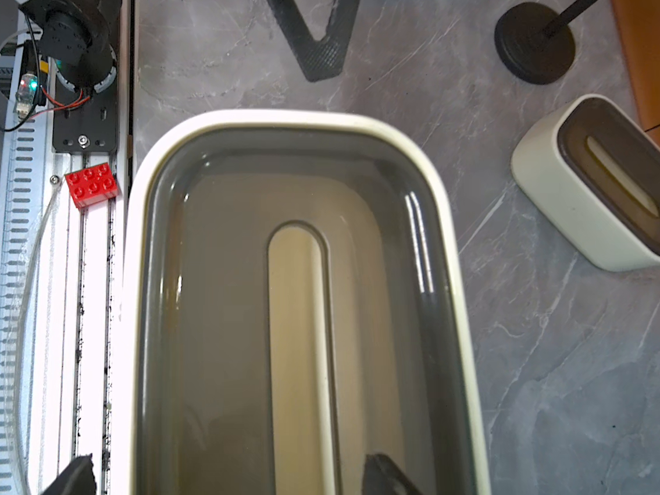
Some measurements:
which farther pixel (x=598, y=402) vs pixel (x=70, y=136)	pixel (x=598, y=402)
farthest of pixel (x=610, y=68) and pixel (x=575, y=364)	pixel (x=610, y=68)
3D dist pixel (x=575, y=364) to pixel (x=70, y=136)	0.66 meters
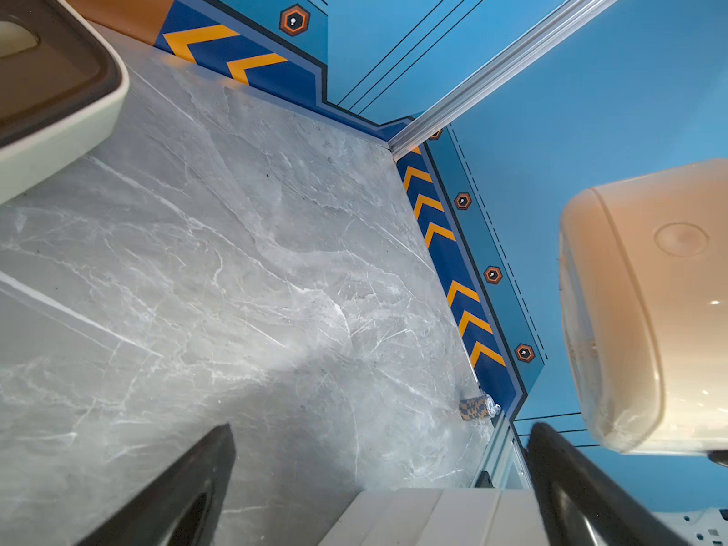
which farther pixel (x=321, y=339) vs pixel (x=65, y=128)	pixel (x=321, y=339)
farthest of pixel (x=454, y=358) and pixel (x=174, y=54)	pixel (x=454, y=358)
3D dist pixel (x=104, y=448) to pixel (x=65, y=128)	0.22 meters
